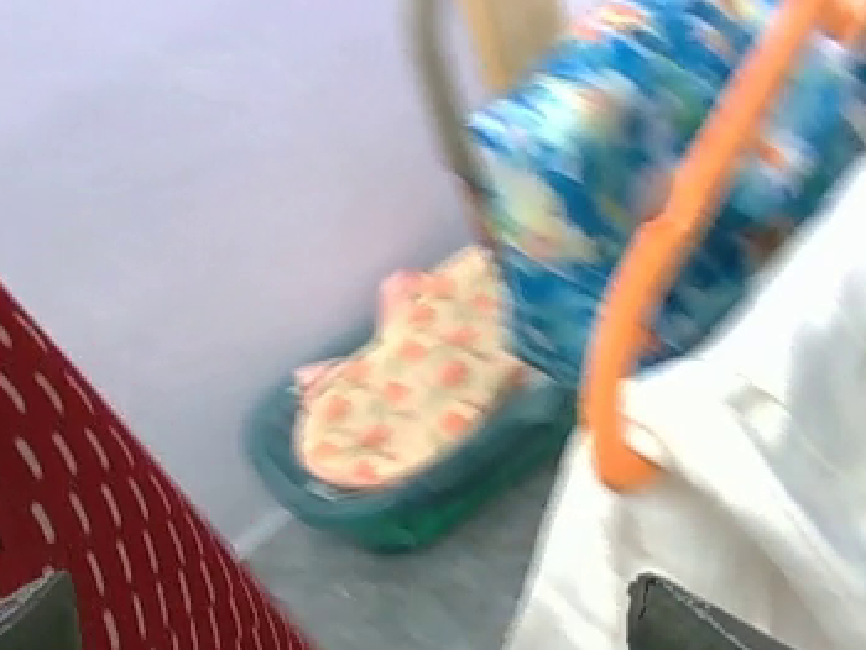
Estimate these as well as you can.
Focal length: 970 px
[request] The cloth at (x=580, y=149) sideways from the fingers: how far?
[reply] 6.8 centimetres right.
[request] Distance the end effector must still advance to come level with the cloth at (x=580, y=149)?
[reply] 17.9 centimetres forward.
